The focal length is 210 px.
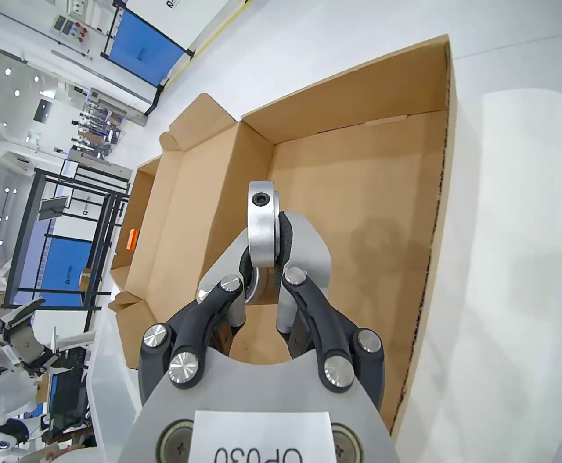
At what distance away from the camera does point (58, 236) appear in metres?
3.88

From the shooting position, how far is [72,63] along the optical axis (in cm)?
319.8

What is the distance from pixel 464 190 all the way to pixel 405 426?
176 mm

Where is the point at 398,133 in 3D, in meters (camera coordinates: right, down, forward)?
(0.122, -0.085, 0.187)

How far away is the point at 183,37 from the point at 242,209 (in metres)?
3.84

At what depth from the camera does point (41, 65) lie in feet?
10.13

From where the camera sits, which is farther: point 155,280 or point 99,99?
point 99,99

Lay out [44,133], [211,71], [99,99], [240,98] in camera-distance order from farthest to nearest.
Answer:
[44,133] → [99,99] → [211,71] → [240,98]

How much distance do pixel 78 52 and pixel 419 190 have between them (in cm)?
530.2

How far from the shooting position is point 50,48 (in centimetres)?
298.8

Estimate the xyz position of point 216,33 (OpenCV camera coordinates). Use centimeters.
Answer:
(-64.7, -251.3, 263.5)

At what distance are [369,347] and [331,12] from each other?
189.4 centimetres

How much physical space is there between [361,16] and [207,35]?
2.58 m

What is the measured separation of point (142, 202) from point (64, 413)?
3.30 metres

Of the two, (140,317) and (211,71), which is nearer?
(140,317)

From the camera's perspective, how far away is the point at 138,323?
1.072 ft

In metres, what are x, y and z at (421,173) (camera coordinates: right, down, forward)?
(0.129, -0.044, 0.169)

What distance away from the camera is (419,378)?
0.14 metres

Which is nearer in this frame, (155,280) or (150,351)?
(150,351)

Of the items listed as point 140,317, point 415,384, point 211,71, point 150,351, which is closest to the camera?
point 150,351

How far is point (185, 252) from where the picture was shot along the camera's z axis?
0.30 metres

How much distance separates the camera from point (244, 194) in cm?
28.3

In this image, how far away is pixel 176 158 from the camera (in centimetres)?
43.0
